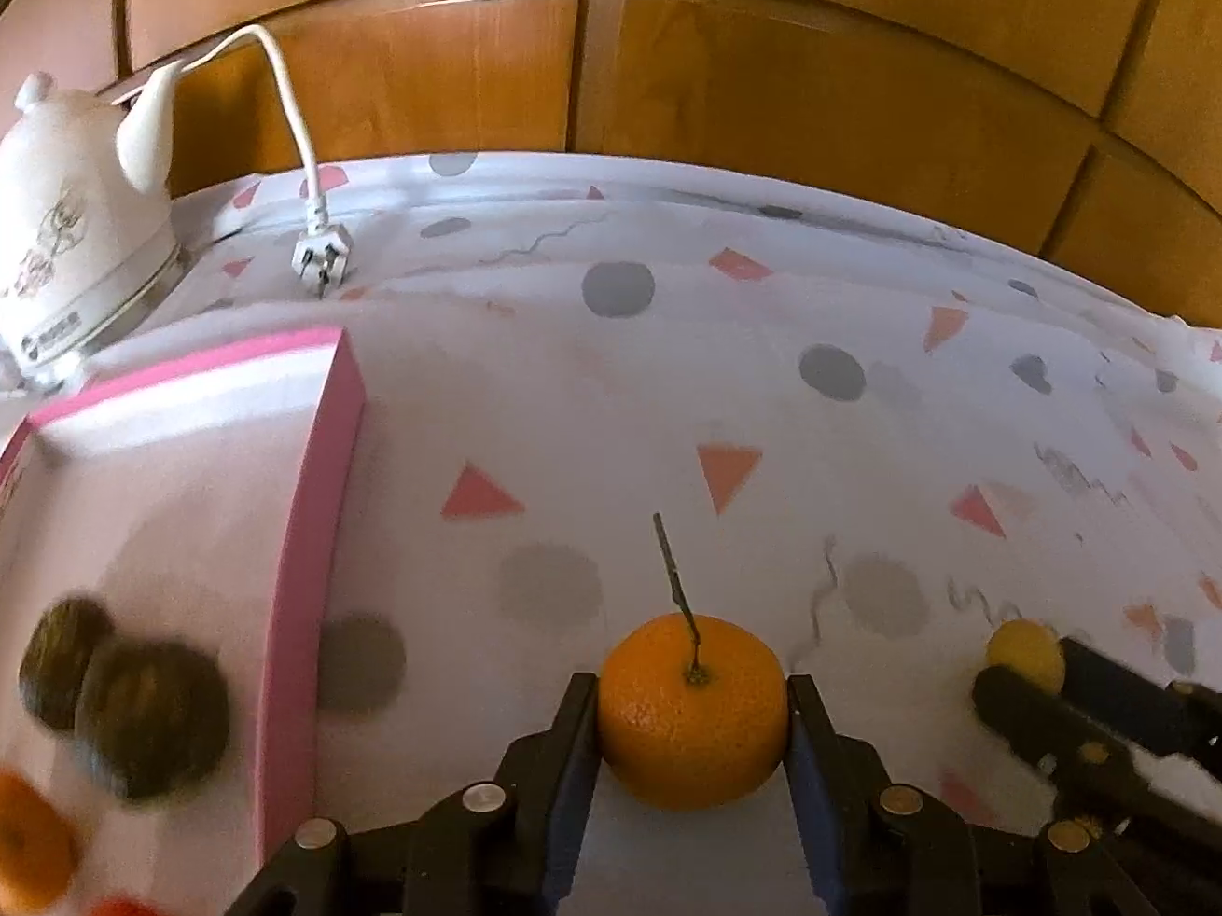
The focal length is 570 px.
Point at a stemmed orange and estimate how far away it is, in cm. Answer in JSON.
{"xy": [692, 714], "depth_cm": 9.6}
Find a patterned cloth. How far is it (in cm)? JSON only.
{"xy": [881, 448], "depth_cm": 21.5}
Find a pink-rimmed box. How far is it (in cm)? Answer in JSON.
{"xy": [308, 560], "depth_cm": 11.8}
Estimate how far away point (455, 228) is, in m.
0.270
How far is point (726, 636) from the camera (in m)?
0.108
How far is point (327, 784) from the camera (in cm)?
10.4
